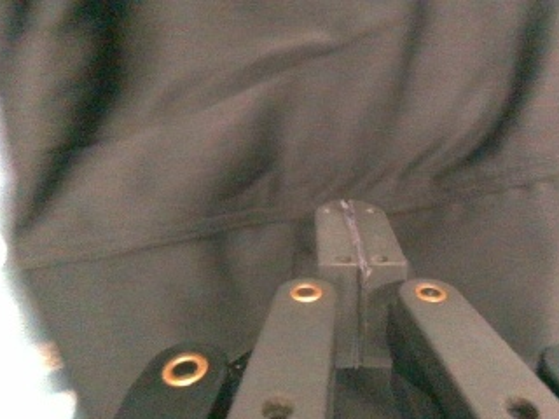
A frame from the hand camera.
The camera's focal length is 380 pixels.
Q: What's the range from the camera to the spot at (172, 116) in inches? A rough figure will do.
A: 5 in
Q: Between the spot at (30, 236) and the spot at (325, 48), what's the distance in inches? A rough figure will do.
A: 4 in
Q: What depth does the camera see the spot at (128, 100) at in inches? A rough figure will do.
A: 5 in
